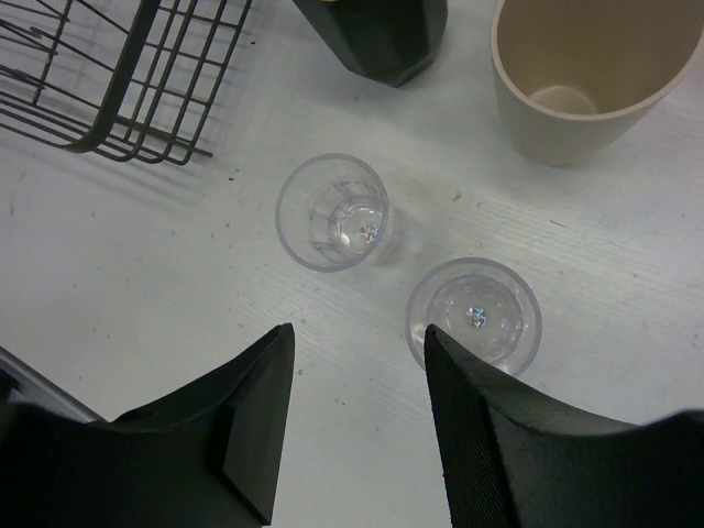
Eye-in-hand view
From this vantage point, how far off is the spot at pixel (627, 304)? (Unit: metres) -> In this image, the depth of the spot at pixel (627, 304) is roughly 0.25 m.
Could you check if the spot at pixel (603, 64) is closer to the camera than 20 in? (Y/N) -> Y
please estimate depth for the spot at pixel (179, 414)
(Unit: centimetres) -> Along the camera's viewing axis, the spot at pixel (179, 414) is 8 cm out.
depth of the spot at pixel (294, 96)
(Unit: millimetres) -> In this image, the depth of the spot at pixel (294, 96) is roughly 318 mm.
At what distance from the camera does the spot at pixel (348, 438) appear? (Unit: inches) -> Measured from the camera, the spot at pixel (348, 438) is 11 in away.
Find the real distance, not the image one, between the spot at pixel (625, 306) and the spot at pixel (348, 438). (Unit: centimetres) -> Going straight from the spot at pixel (625, 306) to the spot at pixel (348, 438) covers 19 cm.
